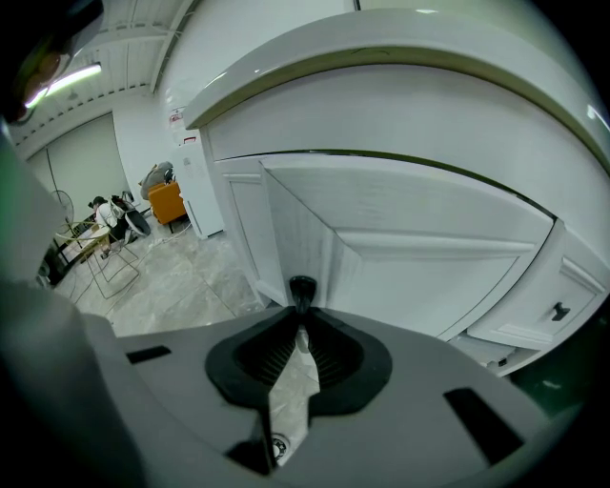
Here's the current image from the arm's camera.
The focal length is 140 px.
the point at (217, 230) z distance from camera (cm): 130.4
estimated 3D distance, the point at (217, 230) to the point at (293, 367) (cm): 133.6
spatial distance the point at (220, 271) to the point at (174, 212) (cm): 121.2
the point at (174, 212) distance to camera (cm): 135.5
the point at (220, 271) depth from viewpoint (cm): 88.8
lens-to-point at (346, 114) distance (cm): 11.8
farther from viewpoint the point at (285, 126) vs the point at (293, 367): point at (293, 367)
